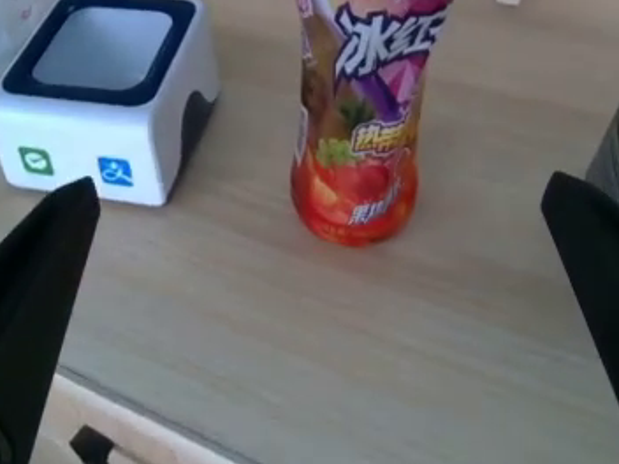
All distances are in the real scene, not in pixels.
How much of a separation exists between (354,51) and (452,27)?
0.242 m

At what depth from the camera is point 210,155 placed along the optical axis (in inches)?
13.24

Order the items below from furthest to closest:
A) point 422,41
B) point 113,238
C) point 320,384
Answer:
point 113,238
point 320,384
point 422,41

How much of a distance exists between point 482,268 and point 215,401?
0.142 m

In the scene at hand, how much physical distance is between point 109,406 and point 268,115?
0.643 ft

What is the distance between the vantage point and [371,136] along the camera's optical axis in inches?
9.42

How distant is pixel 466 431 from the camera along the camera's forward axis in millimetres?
237

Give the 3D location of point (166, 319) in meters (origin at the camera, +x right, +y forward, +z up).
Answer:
(-0.069, 0.271, -0.041)

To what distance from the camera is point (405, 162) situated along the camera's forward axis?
0.857 feet

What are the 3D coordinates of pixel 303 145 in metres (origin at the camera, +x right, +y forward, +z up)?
(-0.003, 0.262, 0.040)

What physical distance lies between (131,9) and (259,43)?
0.377 ft

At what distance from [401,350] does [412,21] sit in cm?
14.0

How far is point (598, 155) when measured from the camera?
287 mm

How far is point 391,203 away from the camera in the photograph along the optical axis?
272 mm

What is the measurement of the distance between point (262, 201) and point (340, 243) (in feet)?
0.174

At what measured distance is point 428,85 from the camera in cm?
37.2

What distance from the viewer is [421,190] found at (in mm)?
315

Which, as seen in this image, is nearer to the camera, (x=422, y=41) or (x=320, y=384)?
(x=422, y=41)

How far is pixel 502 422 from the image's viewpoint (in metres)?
0.239

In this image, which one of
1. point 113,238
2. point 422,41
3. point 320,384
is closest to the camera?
point 422,41

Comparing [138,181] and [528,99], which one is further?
[528,99]

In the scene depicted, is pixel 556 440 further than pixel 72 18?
No

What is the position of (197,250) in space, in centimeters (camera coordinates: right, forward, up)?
(-5.8, 29.4, -0.9)
